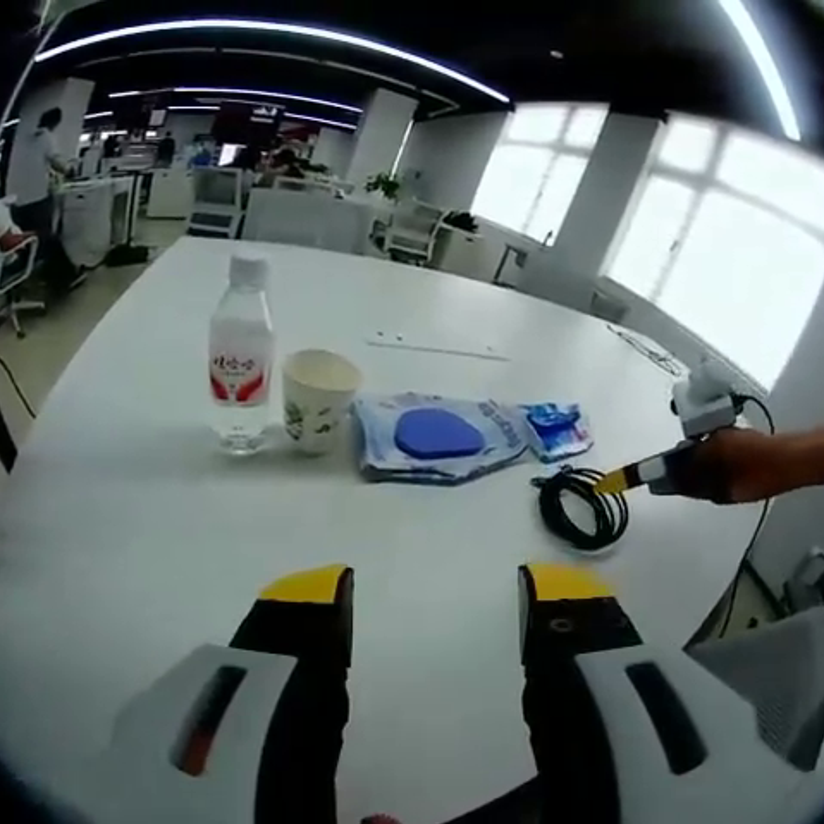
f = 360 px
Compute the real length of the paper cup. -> 9.6 cm
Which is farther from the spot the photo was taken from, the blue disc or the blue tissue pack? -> The blue tissue pack
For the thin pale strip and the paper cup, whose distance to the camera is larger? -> The thin pale strip
